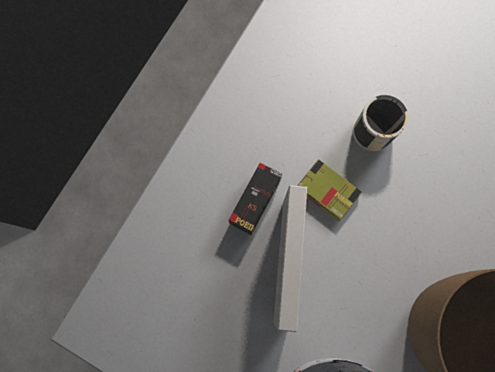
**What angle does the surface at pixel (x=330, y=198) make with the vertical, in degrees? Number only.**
90

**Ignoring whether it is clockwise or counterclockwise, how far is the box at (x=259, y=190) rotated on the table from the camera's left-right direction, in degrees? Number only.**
62

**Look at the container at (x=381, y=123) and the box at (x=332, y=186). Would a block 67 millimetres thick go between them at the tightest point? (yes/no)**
No

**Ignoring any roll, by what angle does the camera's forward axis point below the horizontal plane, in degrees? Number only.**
78

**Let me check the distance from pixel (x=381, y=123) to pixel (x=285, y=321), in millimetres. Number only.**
217

